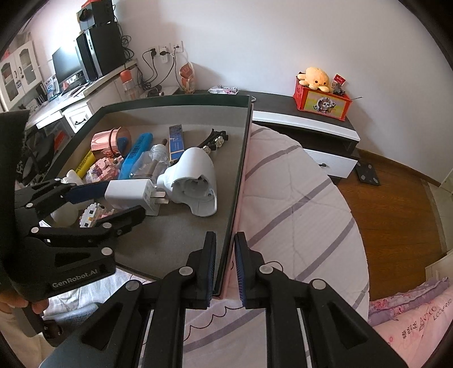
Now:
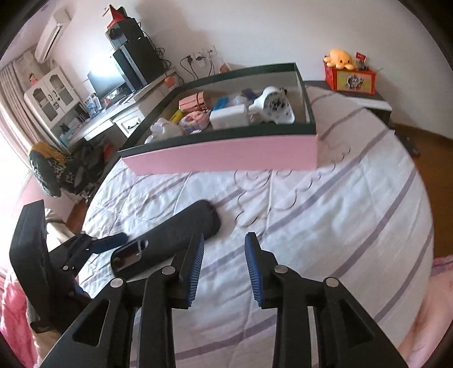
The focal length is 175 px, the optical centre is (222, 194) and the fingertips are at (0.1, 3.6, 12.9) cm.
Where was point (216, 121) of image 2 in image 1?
[113, 200]
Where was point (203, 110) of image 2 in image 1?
[115, 157]
